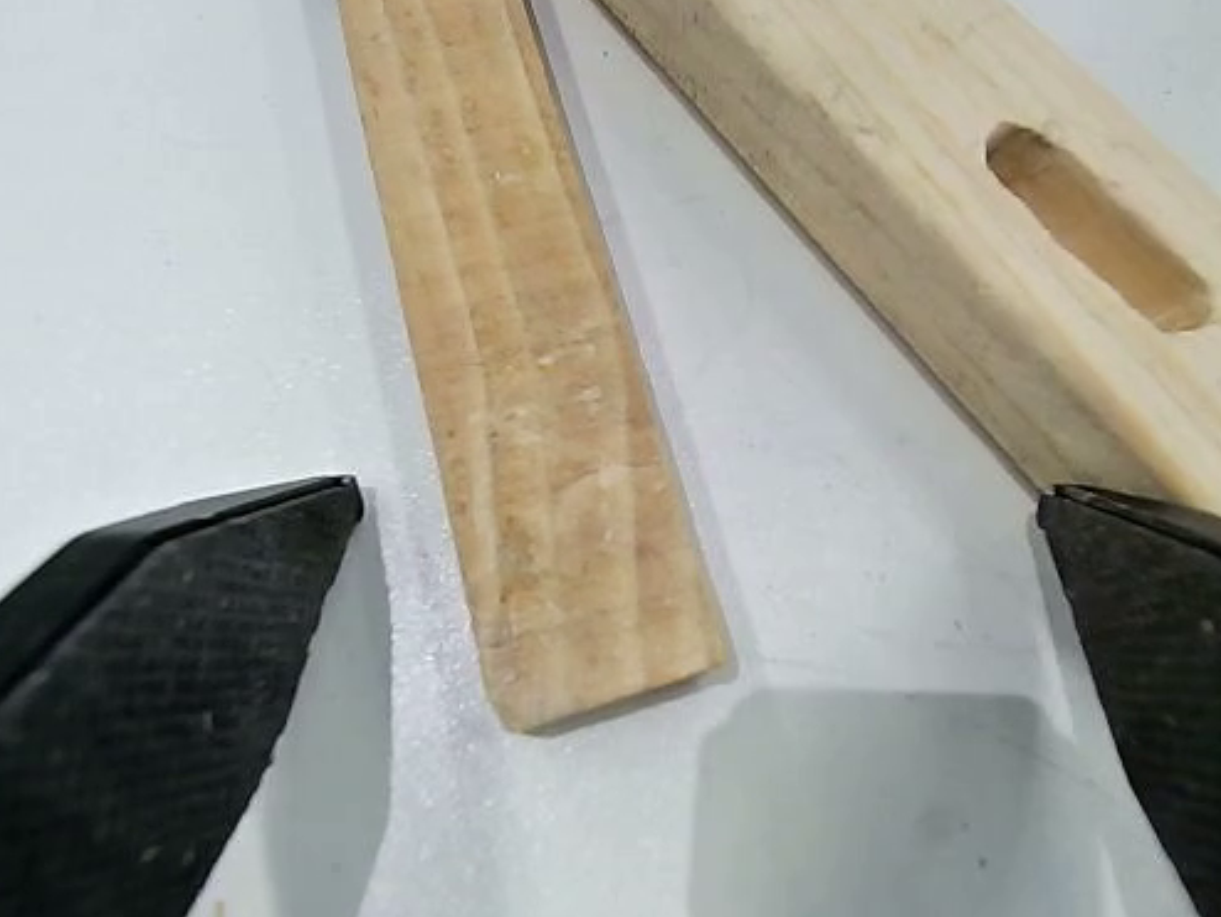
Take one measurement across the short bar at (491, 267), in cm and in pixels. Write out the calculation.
True span: about 2.6 cm
Opposite edges: (400, 295), (602, 235)
Apparent span = sqrt((602 - 400)^2 + (295 - 235)^2) = 211 px
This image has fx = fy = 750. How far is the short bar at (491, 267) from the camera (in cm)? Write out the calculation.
Distance from the camera = focal length * true span / apparent span = 750 * 2.6 / 211 = 9.2 cm
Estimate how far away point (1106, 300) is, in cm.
8.8
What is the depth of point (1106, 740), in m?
0.093
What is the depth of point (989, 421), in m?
0.100
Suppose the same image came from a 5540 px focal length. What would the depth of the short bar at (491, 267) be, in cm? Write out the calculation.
Distance from the camera = focal length * true span / apparent span = 5540 * 2.6 / 211 = 68.3 cm
